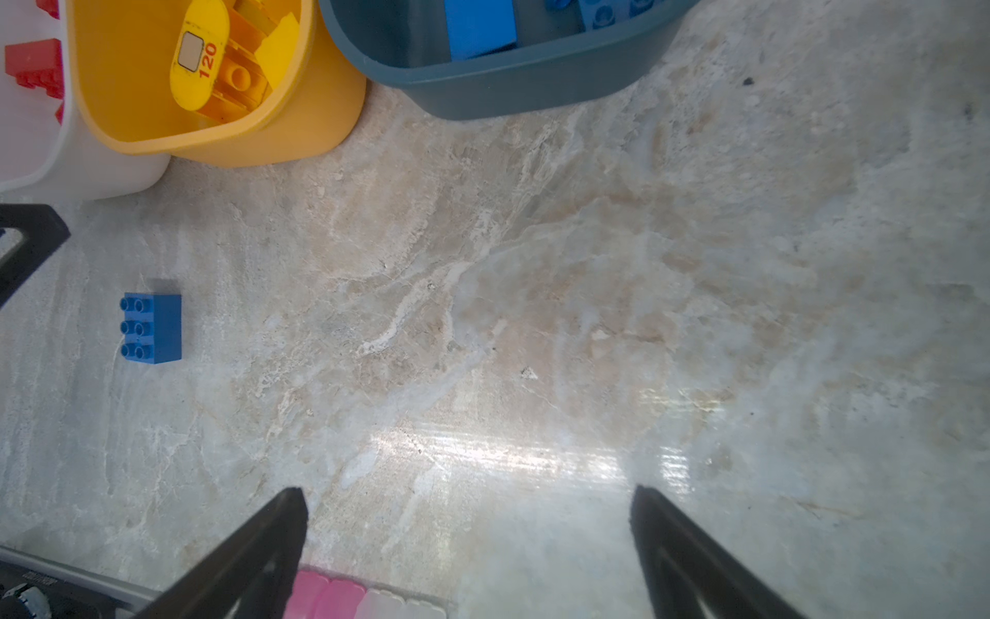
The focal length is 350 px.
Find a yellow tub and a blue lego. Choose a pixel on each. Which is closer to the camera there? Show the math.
Yellow tub: pixel (121, 33), depth ≈ 21.1 cm
Blue lego: pixel (152, 312), depth ≈ 25.2 cm
Compare the depths: 21.1 < 25.2
Closer to the camera: yellow tub
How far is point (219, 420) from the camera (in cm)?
26.3
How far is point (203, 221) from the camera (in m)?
0.259
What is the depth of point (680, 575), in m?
0.074
